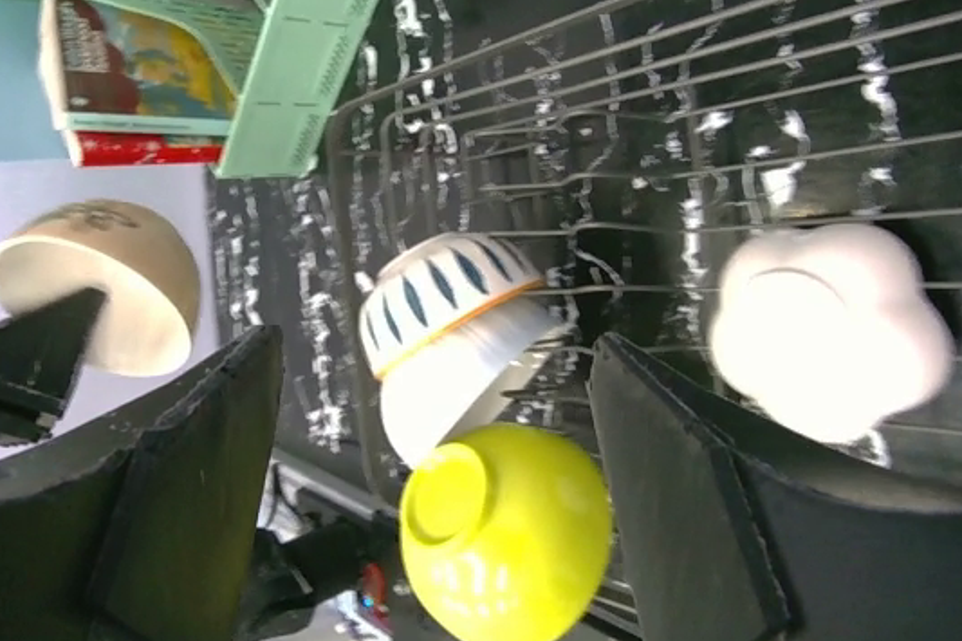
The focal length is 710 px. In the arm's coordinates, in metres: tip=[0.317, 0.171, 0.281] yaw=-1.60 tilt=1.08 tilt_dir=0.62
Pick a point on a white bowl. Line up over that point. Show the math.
White bowl: at (825, 334)
Where the gripper would land: (820, 268)
Offset right in the picture ≈ 0.005 m
Offset up in the picture ≈ -0.026 m
Picture right, in the arm's axes = (cos(yaw), sin(yaw)) = (cos(-1.60), sin(-1.60)) = (-0.029, -1.000)
Picture up, in the arm's axes = (-sin(yaw), cos(yaw)) = (1.000, -0.029)
Move = offset right * picture right + offset up * picture up = 0.005 * (-0.029, -1.000) + (-0.026) * (1.000, -0.029) = (-0.026, -0.004) m
Goal = tip + move = (0.317, 0.171) + (-0.026, -0.004) = (0.291, 0.167) m
Distance to move = sqrt((-0.026)^2 + (-0.004)^2) = 0.026 m
Lined up already (within 0.02 m)? 0.026 >= 0.02, so no
